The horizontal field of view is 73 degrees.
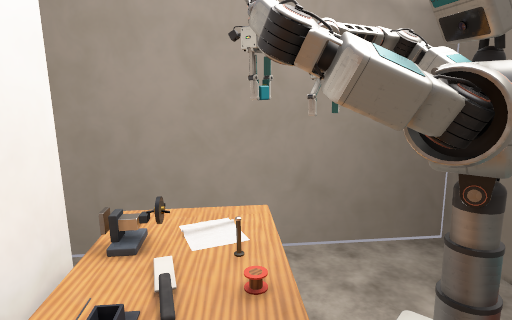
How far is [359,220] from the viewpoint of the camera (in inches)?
122.69

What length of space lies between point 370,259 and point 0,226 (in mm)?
2524

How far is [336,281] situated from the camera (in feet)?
8.107

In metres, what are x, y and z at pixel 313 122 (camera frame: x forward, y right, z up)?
(2.908, 0.484, 0.316)

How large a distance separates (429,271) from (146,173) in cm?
234.3

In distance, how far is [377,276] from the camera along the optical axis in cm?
252.7

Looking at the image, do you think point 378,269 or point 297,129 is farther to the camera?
point 297,129

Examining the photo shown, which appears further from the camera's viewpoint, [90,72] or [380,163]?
[380,163]

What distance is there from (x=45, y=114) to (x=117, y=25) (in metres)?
1.700

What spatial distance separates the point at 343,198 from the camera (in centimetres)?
306.3

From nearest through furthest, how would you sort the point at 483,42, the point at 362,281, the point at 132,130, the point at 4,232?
1. the point at 483,42
2. the point at 4,232
3. the point at 362,281
4. the point at 132,130

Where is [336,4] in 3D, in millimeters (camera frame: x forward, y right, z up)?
(2740, 639, 1234)

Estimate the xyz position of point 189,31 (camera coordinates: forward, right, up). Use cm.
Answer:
(268.8, -51.8, 100.0)

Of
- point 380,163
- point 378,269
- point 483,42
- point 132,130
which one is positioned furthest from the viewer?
point 380,163

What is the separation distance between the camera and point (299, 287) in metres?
2.404

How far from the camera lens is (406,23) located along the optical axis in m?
2.813

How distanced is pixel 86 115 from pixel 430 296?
283.3 centimetres

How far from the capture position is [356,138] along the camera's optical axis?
296.6 centimetres

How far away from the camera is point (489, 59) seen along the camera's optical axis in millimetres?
833

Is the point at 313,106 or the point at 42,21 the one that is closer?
the point at 313,106

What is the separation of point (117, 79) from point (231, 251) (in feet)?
6.719

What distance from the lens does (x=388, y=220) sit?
123.63 inches

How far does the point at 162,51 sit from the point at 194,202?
125.6 cm
